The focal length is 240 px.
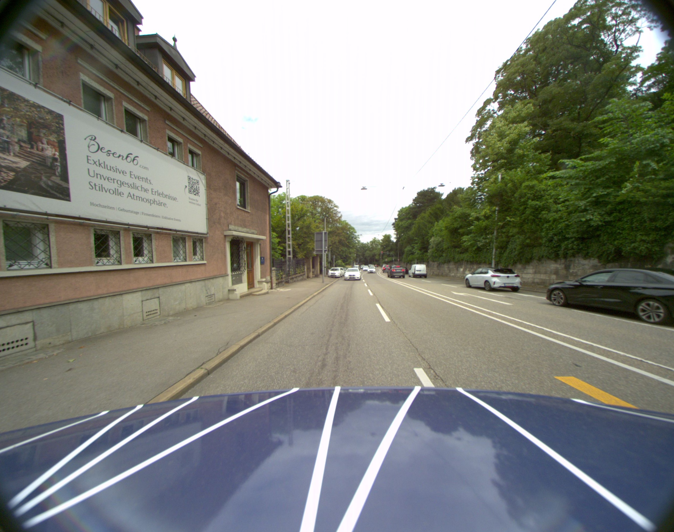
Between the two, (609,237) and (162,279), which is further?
(609,237)

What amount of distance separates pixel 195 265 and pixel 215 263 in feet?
3.17

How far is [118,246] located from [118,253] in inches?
6.4

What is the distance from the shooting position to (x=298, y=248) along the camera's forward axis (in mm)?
24555

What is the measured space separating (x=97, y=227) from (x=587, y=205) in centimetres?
1730

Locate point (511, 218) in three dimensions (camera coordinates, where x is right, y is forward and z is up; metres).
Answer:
(12.71, 17.42, 3.72)

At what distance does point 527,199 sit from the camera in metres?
15.3

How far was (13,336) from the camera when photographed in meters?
3.68

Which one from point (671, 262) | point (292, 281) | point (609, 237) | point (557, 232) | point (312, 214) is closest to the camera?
point (671, 262)

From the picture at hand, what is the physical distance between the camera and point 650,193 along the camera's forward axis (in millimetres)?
8995

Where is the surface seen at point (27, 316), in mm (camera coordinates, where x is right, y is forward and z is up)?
(-5097, 3887, -781)

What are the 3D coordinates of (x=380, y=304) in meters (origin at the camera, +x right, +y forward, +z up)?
(1.78, 9.88, -1.50)

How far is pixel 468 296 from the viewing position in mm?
12051

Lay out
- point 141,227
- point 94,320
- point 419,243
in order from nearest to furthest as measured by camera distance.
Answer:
point 94,320 → point 141,227 → point 419,243

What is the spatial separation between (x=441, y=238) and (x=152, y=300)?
32770mm

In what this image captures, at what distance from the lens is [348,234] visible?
141ft

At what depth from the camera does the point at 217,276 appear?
30.1 ft

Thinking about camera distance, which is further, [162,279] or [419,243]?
[419,243]

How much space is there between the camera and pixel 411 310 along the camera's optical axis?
28.1 ft

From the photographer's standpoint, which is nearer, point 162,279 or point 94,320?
point 94,320

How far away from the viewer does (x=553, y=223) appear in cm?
1349

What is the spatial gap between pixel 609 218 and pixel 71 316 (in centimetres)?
1798

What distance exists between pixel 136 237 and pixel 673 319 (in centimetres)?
1297
